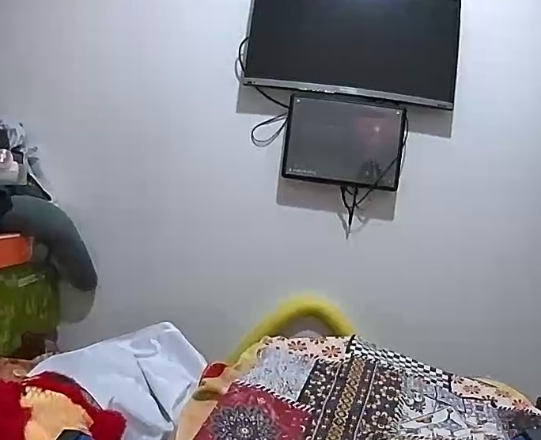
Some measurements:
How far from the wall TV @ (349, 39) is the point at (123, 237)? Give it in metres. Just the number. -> 1.11
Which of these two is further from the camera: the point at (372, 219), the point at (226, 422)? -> point at (372, 219)
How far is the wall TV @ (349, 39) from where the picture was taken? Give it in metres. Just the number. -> 1.62
